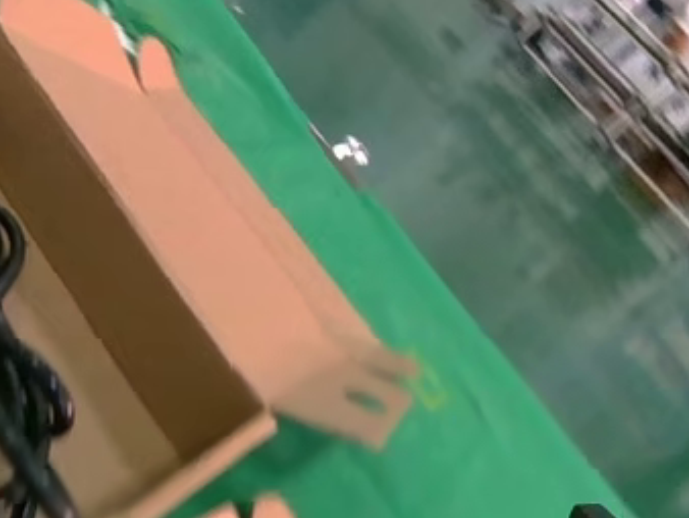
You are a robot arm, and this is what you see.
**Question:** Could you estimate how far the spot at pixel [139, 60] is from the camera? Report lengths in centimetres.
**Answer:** 53.8 cm.

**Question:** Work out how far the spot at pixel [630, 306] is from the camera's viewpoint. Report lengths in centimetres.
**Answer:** 436.8 cm.

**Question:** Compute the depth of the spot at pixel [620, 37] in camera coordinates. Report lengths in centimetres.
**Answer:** 610.7 cm.

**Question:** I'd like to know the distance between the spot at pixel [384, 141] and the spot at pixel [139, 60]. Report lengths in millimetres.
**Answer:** 2867 mm.

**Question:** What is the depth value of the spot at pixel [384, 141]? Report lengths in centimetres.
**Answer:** 336.7 cm.

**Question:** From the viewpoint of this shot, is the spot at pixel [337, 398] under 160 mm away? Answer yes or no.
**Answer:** No.

